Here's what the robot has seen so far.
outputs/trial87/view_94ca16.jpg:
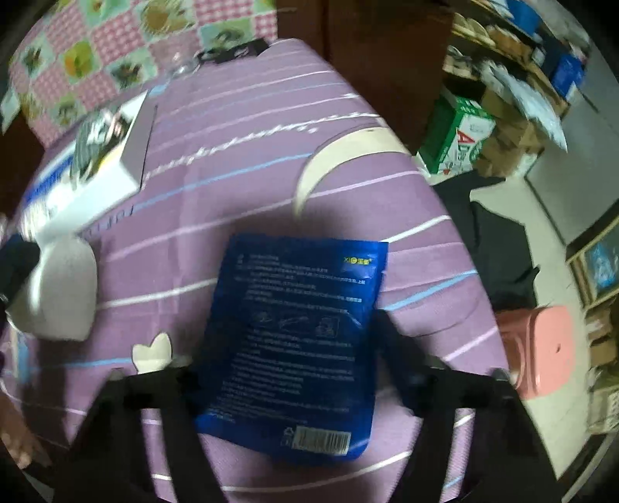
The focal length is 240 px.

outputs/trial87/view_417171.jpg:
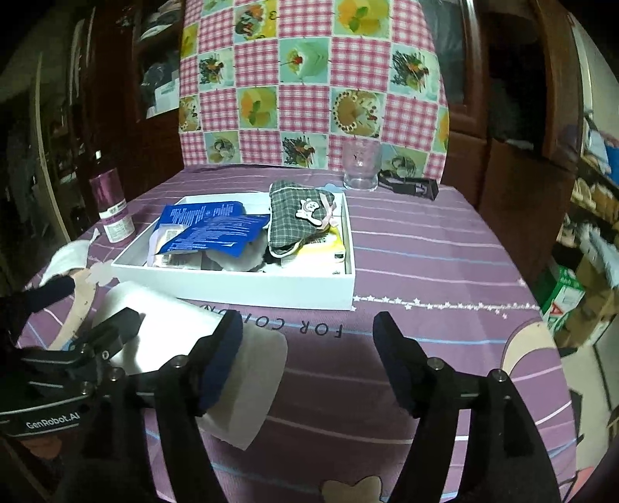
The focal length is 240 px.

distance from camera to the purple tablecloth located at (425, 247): 29.0 cm
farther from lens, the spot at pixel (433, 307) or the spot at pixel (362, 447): The spot at pixel (433, 307)
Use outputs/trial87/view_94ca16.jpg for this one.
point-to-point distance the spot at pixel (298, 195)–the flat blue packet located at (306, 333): 9.3 cm
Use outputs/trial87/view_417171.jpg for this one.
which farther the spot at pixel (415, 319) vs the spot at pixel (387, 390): The spot at pixel (415, 319)
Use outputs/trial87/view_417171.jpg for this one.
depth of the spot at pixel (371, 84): 40.3 cm
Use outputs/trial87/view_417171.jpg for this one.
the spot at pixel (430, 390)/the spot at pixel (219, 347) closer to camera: The spot at pixel (430, 390)
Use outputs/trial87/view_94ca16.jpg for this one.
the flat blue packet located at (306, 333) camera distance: 12.0 cm
